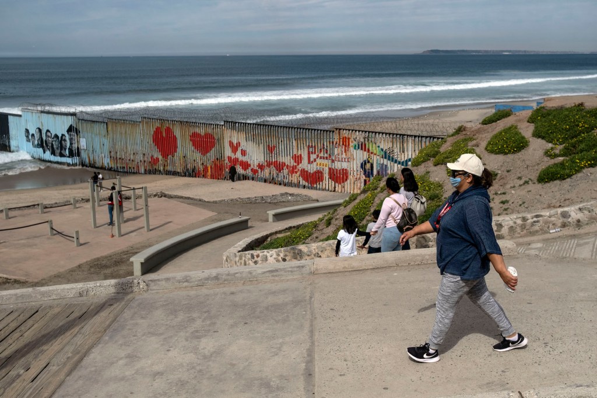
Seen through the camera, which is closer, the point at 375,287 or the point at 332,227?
the point at 375,287

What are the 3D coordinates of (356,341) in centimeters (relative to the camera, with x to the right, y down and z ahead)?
(51, 124, 548)

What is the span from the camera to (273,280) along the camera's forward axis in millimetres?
7297

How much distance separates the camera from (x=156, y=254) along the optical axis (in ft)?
41.1

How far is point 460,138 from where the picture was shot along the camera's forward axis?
1428 cm

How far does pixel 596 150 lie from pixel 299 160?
14304 millimetres

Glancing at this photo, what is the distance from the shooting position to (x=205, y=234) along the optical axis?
14.7 metres

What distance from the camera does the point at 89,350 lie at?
584 cm

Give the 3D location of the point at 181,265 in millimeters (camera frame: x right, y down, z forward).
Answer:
(-2370, 1342, 12680)

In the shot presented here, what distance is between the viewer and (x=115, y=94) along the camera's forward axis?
74500 millimetres

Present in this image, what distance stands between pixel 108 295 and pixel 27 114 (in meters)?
30.8

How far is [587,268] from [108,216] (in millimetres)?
14525

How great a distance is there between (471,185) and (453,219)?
291mm

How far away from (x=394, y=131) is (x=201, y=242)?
23.7 meters

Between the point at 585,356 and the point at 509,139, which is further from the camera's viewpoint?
the point at 509,139

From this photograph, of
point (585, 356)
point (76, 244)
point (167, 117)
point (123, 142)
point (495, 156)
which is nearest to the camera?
point (585, 356)

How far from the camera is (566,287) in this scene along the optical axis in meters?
6.36

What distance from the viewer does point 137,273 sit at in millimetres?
11875

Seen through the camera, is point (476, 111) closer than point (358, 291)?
No

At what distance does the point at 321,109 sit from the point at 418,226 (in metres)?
51.9

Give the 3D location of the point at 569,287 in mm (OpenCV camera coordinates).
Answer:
(2758, 904, 6355)

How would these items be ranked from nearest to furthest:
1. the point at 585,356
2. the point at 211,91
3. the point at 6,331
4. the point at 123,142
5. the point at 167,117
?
the point at 585,356
the point at 6,331
the point at 123,142
the point at 167,117
the point at 211,91

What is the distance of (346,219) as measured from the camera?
8.13 m
